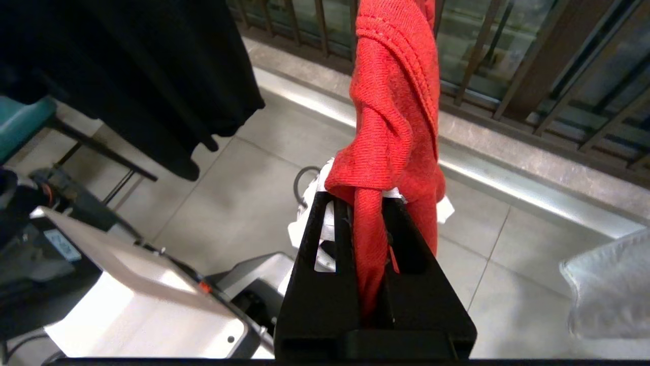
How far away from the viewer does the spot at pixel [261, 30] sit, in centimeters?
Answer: 138 cm.
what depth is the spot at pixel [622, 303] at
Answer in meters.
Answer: 0.56 m.
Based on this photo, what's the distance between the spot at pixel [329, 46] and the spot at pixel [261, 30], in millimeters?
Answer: 360 mm.
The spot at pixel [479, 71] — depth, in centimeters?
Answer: 98 cm.
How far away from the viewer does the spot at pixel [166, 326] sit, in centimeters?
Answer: 33 cm.
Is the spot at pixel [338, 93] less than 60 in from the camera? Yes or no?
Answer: Yes.
